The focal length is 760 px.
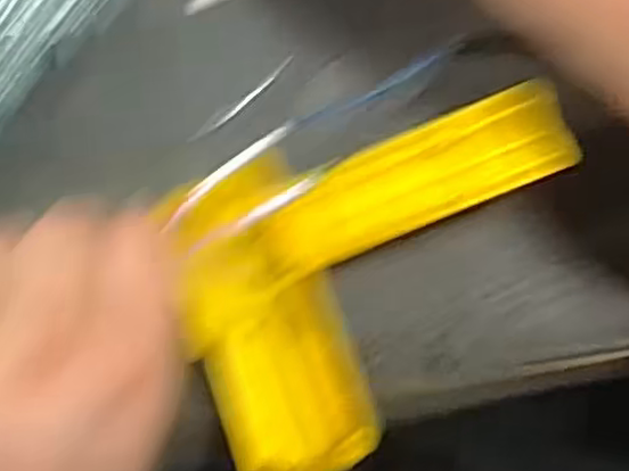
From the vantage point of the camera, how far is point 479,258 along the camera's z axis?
30.3 cm

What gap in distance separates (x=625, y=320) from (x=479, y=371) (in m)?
0.057

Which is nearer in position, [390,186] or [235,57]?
[390,186]

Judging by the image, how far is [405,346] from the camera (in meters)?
0.298

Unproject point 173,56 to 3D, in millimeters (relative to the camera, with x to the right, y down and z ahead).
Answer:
(-61, -77, 324)

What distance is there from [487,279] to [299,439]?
0.312 feet

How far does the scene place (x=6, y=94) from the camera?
0.320m

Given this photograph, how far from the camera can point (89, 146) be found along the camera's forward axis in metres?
0.322

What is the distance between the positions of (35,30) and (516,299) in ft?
0.755

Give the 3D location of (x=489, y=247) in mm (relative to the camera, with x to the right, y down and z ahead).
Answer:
(68, 5, 303)

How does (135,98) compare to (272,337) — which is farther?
(135,98)

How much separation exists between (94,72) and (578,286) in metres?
0.218

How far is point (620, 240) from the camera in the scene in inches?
11.62

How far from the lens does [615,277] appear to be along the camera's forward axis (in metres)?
0.297

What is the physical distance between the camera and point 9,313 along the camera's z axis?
0.602ft

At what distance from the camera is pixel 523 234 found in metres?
0.302

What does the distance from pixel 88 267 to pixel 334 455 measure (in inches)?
5.11

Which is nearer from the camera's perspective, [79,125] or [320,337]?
[320,337]

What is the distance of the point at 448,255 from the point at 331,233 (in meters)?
0.051

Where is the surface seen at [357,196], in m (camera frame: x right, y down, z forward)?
(0.016, -0.015, 0.284)

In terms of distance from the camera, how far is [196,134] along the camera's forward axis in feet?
1.051
